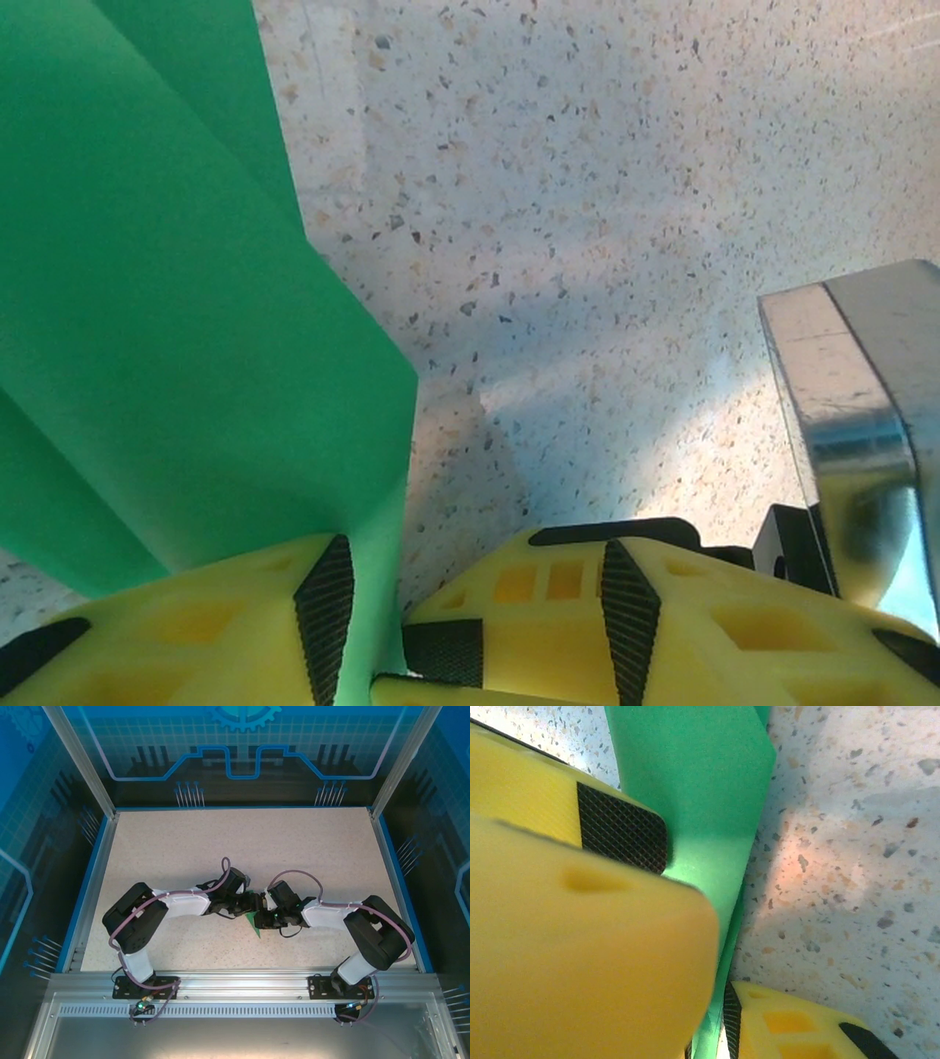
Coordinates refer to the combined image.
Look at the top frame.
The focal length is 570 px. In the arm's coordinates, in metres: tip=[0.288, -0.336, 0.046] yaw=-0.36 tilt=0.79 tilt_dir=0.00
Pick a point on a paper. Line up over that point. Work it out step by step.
Paper: pixel (176, 324)
Where the gripper would land: (387, 505)
Error right in the picture: about -0.034 m
Error up in the picture: about 0.040 m
Picture right, in the arm's axes = (cos(yaw), sin(yaw)) = (cos(-0.36), sin(-0.36)) = (0.936, -0.352)
Picture up, in the arm's axes = (-sin(yaw), cos(yaw)) = (0.352, 0.936)
Move = error right * picture right + error up * picture up = -0.034 * (0.936, -0.352) + 0.040 * (0.352, 0.936) = (-0.018, 0.049) m
Goal = tip + move = (0.288, -0.336) + (-0.018, 0.049) = (0.270, -0.287) m
Length of the move = sqrt((-0.018)^2 + 0.049^2) = 0.052 m
Lined up to begin with (within 0.02 m)? 0.052 >= 0.02, so no
